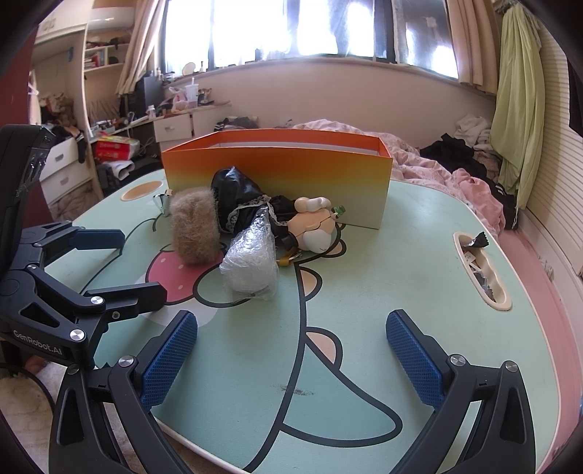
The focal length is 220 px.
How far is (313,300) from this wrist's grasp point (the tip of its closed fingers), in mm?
16

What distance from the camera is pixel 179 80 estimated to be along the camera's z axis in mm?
1420

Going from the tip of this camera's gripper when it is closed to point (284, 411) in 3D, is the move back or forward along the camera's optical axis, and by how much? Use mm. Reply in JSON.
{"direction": "back", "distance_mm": 46}

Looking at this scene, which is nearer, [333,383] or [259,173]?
[333,383]

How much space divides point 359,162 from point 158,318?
0.19 meters

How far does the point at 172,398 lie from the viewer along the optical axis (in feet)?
0.27

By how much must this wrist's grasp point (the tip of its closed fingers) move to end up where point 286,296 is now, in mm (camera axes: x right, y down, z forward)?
(-5, -8, 11)

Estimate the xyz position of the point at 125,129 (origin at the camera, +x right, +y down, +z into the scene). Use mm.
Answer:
(-1425, -1029, 1340)

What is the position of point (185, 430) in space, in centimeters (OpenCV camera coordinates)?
(-4.9, 8.3, 7.0)

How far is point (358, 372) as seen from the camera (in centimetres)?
9.8

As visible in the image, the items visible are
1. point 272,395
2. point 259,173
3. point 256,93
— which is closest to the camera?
point 272,395

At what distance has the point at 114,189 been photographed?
127.4cm

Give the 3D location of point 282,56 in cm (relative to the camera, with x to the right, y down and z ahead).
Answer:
(-7.2, -140.5, 119.3)

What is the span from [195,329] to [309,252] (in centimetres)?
10.2

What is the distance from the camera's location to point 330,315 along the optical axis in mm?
128

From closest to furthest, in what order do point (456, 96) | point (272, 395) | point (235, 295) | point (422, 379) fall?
point (422, 379)
point (272, 395)
point (235, 295)
point (456, 96)

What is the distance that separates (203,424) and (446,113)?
5.743 ft

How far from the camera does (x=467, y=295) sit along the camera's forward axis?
0.13 meters

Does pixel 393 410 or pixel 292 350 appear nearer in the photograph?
pixel 393 410

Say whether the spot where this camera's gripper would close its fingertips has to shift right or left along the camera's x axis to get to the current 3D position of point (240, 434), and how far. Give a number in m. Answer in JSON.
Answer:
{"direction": "left", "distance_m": 0.024}

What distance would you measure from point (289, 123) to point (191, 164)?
1.50 m

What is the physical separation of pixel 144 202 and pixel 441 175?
759 mm

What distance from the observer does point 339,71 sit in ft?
3.77

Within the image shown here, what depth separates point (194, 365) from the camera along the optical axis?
10.0 cm

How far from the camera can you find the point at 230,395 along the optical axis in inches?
3.47

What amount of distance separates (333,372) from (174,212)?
149 mm

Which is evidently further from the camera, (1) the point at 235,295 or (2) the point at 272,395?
(1) the point at 235,295
